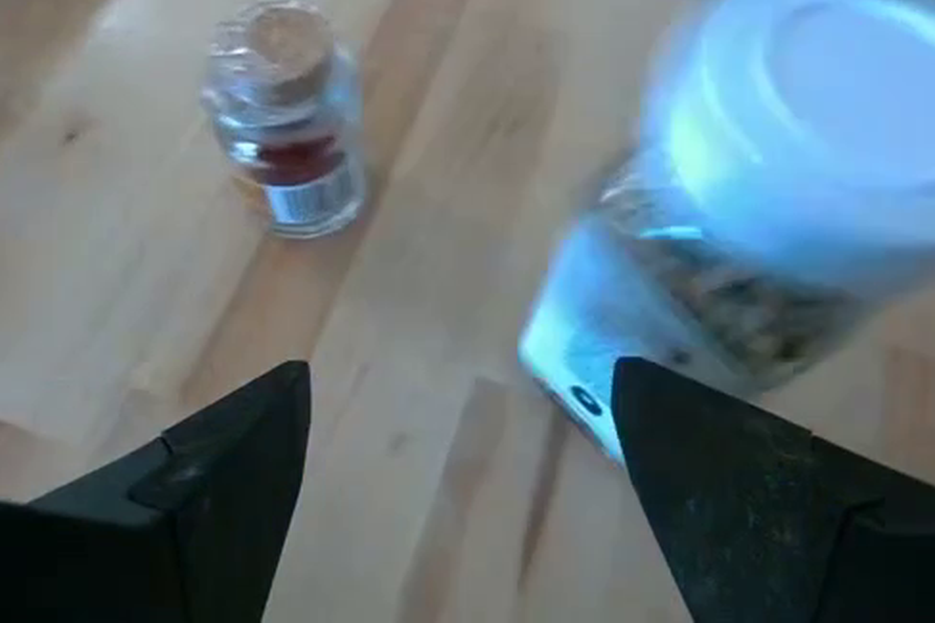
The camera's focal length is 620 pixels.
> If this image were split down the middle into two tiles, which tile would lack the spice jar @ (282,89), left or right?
Right
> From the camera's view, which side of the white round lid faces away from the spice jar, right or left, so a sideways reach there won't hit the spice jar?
Right
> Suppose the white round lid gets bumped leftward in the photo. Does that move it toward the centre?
Yes
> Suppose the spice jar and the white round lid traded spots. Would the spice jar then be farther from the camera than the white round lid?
No
